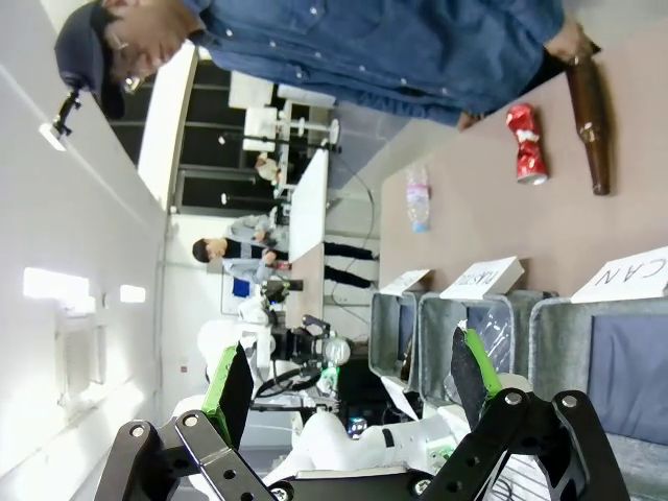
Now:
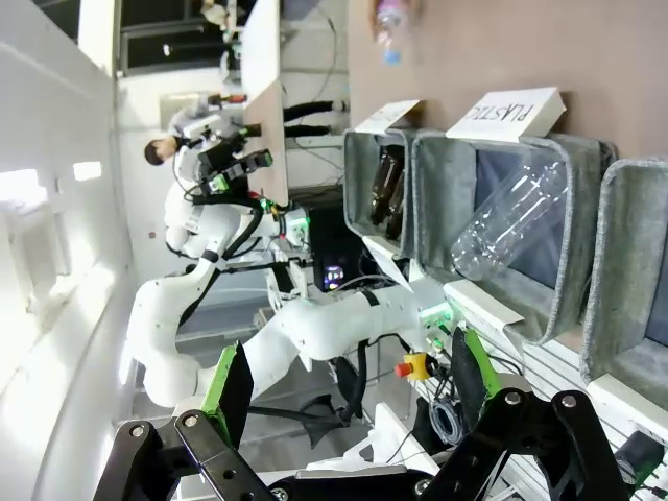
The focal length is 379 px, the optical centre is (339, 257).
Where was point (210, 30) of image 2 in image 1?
[261, 184]
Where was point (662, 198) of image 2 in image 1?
[585, 325]
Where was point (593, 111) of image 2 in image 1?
[542, 270]
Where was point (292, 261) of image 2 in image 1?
[319, 407]
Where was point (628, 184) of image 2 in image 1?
[555, 318]
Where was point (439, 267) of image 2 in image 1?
[438, 398]
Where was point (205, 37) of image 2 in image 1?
[256, 190]
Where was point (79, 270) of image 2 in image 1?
[111, 383]
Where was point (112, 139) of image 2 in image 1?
[159, 270]
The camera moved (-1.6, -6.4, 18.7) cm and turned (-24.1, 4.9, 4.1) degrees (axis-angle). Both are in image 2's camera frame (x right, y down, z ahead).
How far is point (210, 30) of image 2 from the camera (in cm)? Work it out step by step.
In image 1: (261, 184)
Lens distortion: too large to triangulate
Depth by eye ≈ 402.6 cm
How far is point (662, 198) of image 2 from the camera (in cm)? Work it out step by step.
In image 1: (585, 325)
Lens distortion: too large to triangulate
Depth by eye ≈ 26.7 cm
